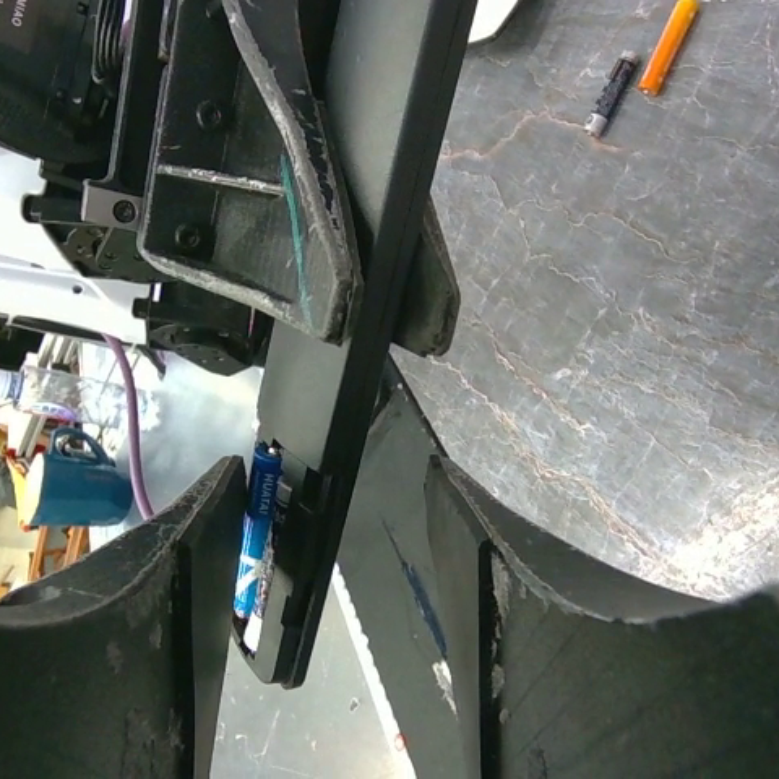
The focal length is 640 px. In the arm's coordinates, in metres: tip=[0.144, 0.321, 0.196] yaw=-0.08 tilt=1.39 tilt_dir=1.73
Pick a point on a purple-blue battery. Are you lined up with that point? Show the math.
Purple-blue battery: at (265, 474)
Spot straight below the gripper: (333, 468)
Gap right in the image ≈ -0.003 m
Gap up in the image ≈ -0.003 m
Image right, in the arm's axes = (cos(yaw), sin(yaw)) = (cos(-0.08), sin(-0.08)) = (0.997, -0.080)
Image up, in the arm's axes = (-sin(yaw), cos(yaw)) = (0.080, 0.997)
Move = gap right · image right + gap up · image up = -0.003 · (0.997, -0.080) + (-0.003) · (0.080, 0.997) = (-0.003, -0.003) m
New position = tip + move = (0.144, 0.321) + (-0.003, -0.003) = (0.141, 0.318) m
Length of the move = √((-0.003)² + (-0.003)²) = 0.004 m
Lined up (within 0.02 m)? 0.004 < 0.02, so yes
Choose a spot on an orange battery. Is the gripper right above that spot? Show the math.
Orange battery: at (682, 28)
Spot straight below the gripper: (333, 468)
Gap right in the image ≈ 0.050 m
Gap up in the image ≈ 0.235 m
Image right, in the arm's axes = (cos(yaw), sin(yaw)) = (cos(-0.08), sin(-0.08)) = (0.997, -0.080)
Image up, in the arm's axes = (-sin(yaw), cos(yaw)) = (0.080, 0.997)
Move = gap right · image right + gap up · image up = 0.050 · (0.997, -0.080) + 0.235 · (0.080, 0.997) = (0.069, 0.230) m
New position = tip + move = (0.144, 0.321) + (0.069, 0.230) = (0.213, 0.551) m
Length of the move = √(0.069² + 0.230²) = 0.240 m
Lined up (within 0.02 m)? 0.240 ≥ 0.02, so no
